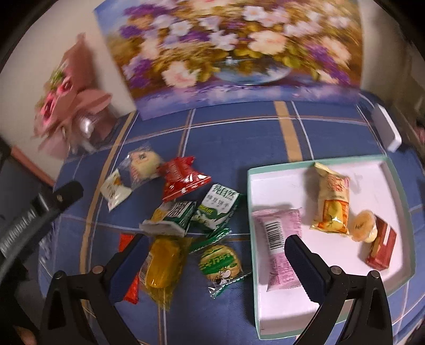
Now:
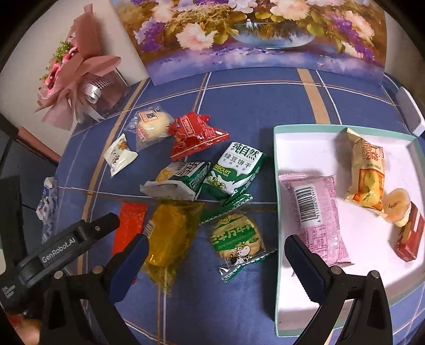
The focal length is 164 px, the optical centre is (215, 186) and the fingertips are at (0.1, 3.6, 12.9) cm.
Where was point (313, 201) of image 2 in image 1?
[279, 233]
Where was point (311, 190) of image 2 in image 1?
[278, 224]
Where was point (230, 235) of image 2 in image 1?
[215, 262]
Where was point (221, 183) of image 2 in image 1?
[205, 220]
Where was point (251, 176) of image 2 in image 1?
[230, 213]
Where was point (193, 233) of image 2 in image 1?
[184, 262]
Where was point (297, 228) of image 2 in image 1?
[268, 255]
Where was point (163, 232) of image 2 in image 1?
[160, 261]
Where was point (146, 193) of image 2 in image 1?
[144, 229]
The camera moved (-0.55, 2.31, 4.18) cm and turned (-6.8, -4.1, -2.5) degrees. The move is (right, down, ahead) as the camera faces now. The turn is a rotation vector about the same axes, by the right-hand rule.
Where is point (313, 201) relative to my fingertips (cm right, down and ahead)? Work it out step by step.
Match in image 1: (279, 233)
Lens distortion: too large to triangulate
Depth ≈ 12.9 cm
Right of the camera ≈ 8.9 cm
Down from the camera ≈ 1.3 cm
From the fingertips = (right, down, depth) - fingertips = (8.9, 1.3, 12.9) - (0.1, 3.6, 12.9) = (8.8, -2.3, 0.0) cm
Would the fingertips close on that exact spot? no
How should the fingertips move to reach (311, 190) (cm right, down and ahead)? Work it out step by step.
Match in image 1: (278, 224)
Lens distortion: too large to triangulate
Depth ≈ 13.4 cm
Right of the camera ≈ 9.0 cm
Down from the camera ≈ 0.3 cm
From the fingertips = (right, down, depth) - fingertips = (9.0, 0.3, 13.4) - (0.1, 3.6, 12.9) = (8.9, -3.3, 0.5) cm
Would the fingertips close on that exact spot? no
